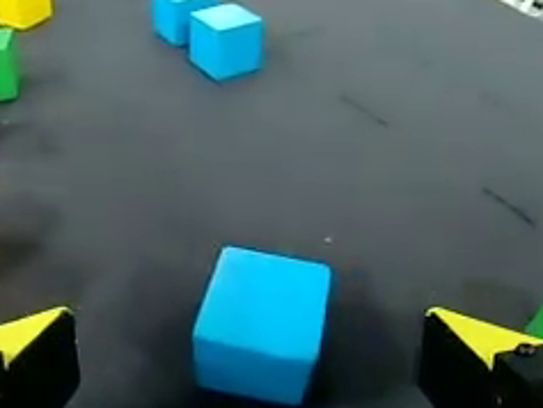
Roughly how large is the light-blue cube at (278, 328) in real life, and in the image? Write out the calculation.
True span ≈ 3.0 cm
Endpoints: (199, 313), (323, 338)
Span in the image = √((323 - 199)² + (338 - 313)²) = 126 px
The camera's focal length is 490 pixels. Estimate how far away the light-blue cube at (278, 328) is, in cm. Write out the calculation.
Depth = focal length × true span / span in the image = 490 × 3.0 / 126 = 11.7 cm
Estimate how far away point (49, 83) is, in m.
0.248
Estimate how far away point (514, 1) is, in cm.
138.6
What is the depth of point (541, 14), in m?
1.540
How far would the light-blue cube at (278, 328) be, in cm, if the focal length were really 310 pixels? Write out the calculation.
Depth = focal length × true span / span in the image = 310 × 3.0 / 126 = 7.4 cm
